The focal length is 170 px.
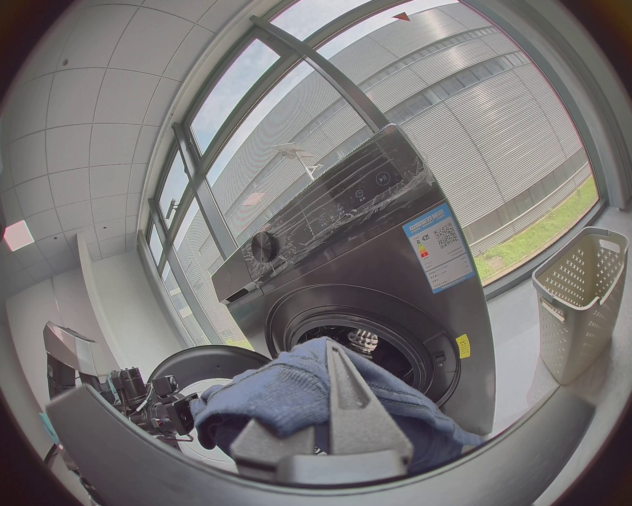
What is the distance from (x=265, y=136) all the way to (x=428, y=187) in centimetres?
134.4

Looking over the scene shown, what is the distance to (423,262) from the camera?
8.28 inches

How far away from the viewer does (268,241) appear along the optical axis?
0.306 metres

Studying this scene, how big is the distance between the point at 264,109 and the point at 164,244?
2416 mm

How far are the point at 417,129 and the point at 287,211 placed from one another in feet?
2.872

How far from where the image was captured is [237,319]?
462 millimetres

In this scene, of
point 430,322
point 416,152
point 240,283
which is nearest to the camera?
point 416,152

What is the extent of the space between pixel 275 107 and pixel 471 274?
1493mm

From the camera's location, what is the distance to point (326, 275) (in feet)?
0.934

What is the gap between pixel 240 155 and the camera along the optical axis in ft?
4.092

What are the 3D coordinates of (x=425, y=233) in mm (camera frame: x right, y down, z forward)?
(143, -26, 200)

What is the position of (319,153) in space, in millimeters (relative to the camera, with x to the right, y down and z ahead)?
(19, -626, 988)

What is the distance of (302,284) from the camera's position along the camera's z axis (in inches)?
12.26

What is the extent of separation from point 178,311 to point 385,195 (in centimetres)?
367.0

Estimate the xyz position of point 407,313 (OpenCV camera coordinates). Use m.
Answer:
(0.145, 0.096, 0.244)

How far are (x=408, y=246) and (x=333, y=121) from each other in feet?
3.483

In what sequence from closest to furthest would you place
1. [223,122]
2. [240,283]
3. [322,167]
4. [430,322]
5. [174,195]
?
[430,322] → [240,283] → [322,167] → [223,122] → [174,195]

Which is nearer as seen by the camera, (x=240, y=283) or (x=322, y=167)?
(x=240, y=283)

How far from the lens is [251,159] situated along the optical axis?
1.213 meters

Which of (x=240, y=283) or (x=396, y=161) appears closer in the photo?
(x=396, y=161)

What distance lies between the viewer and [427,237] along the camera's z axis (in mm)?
201

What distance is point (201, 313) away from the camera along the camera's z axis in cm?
210.5

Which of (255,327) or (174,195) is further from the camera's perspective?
(174,195)
